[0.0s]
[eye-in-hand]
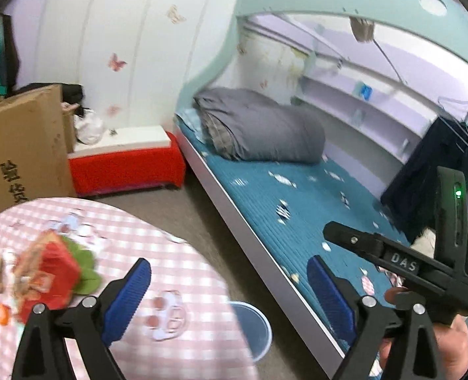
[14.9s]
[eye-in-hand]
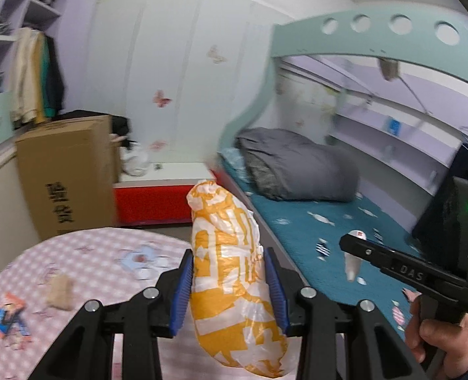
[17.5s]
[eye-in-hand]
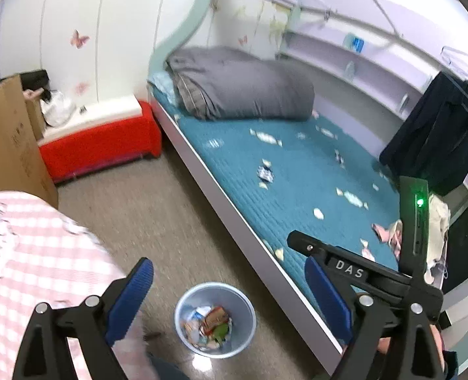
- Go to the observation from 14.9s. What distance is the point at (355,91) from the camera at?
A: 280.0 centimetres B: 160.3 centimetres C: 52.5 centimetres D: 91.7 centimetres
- B: 160.3 centimetres
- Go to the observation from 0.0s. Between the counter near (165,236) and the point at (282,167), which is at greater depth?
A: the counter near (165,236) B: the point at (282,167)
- B: the point at (282,167)
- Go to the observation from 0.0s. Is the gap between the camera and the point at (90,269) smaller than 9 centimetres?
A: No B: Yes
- A: No
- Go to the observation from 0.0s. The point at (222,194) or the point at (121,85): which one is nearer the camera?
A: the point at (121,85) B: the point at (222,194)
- B: the point at (222,194)
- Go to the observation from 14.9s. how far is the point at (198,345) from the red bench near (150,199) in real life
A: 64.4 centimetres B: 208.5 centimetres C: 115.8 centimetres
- C: 115.8 centimetres
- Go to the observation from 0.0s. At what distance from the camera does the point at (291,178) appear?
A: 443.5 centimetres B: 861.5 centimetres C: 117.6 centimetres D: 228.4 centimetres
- C: 117.6 centimetres
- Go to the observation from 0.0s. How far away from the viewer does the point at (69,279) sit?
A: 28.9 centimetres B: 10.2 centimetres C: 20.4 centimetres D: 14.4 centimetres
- D: 14.4 centimetres
